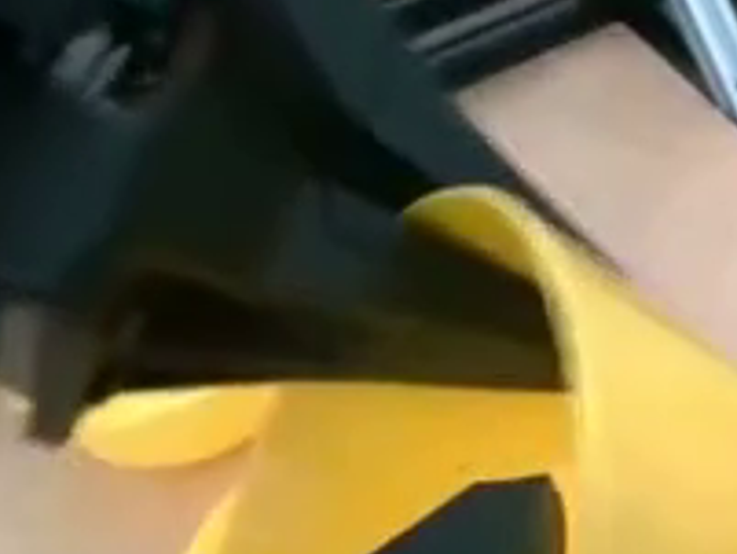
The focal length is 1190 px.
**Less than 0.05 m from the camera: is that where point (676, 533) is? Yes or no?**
no

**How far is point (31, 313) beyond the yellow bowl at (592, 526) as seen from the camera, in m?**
0.022

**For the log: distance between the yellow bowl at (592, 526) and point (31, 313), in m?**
0.061

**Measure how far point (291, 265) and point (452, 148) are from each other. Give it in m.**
0.029

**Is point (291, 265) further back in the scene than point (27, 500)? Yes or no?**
no

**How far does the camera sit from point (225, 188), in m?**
0.141

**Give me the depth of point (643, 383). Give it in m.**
0.123

